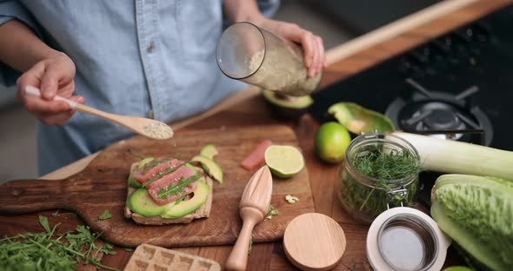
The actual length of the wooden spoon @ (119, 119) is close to 188mm.
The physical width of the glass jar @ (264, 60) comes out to 71mm.
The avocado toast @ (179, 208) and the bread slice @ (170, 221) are 19mm apart.
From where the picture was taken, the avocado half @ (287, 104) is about 1029mm away.
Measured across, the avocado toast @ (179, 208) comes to 109mm.
